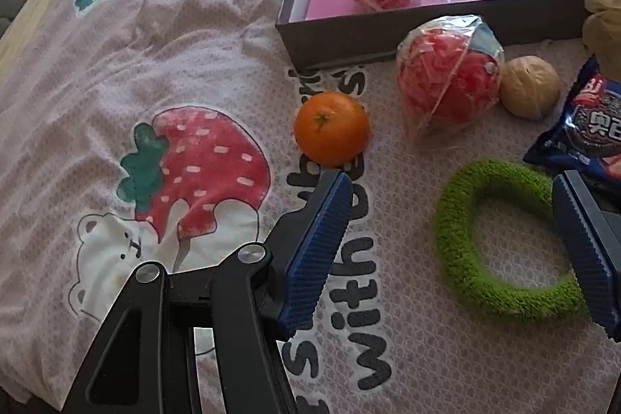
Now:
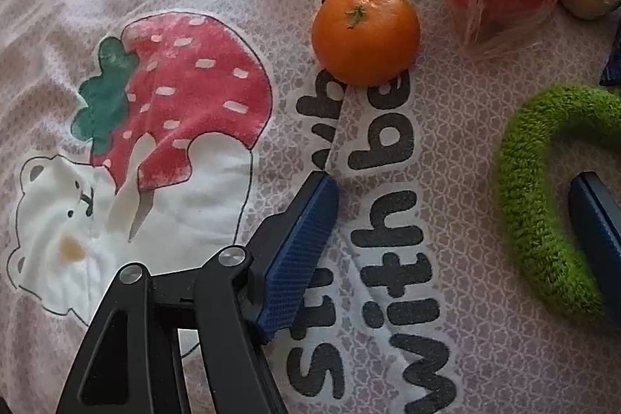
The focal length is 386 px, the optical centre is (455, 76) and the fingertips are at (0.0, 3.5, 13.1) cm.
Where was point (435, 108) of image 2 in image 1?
[381, 181]
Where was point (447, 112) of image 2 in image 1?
[390, 184]
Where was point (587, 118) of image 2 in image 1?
[504, 182]
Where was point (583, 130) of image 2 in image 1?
[501, 192]
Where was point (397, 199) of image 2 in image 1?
[359, 242]
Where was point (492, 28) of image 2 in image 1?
[429, 130]
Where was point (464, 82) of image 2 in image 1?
[405, 162]
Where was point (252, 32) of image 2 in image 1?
[253, 125]
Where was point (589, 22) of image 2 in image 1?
[520, 119]
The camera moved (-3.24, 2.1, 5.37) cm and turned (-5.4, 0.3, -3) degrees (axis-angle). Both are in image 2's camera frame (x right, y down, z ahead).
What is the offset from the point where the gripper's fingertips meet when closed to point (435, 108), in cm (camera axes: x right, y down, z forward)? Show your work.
Same point in image 1: (381, 181)
Lens distortion: small
With the camera's turn undone = (381, 181) rotated by (5.4, -0.3, 3) degrees = (376, 139)
Disparity in x = 376 - 435 = -59 px
Pixels from centre = 376 - 455 = -79 px
Depth = (focal length · move right - pixels from centre · move ahead) / disparity = (386 · (-3.24) - (-79) · 5.37) / (-59) = (-1250.64 - (-424.23)) / (-59) = -826.41 / (-59) = 14.0 cm
Right of the camera = (x - centre x) · depth / focal length = (435 - 455) · 14.0 / 386 = -0.7 cm
Down from the camera = (y - centre y) · depth / focal length = (108 - 76) · 14.0 / 386 = 1.2 cm
From the fingertips = (right, down, depth) - fingertips = (-0.7, 1.2, 14.0) - (0.0, 3.5, 13.1) = (-0.7, -2.3, 0.9) cm
Would the fingertips close on that exact spot? no
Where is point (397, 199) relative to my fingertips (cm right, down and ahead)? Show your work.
Same point in image 1: (359, 242)
Lens distortion: too large to triangulate
Depth ≈ 11.3 cm
Right of the camera ≈ -1.8 cm
Down from the camera ≈ 3.8 cm
From the fingertips = (right, down, depth) - fingertips = (-1.8, 3.8, 11.3) - (0.0, 3.5, 13.1) = (-1.8, 0.3, -1.8) cm
Would the fingertips close on that exact spot? yes
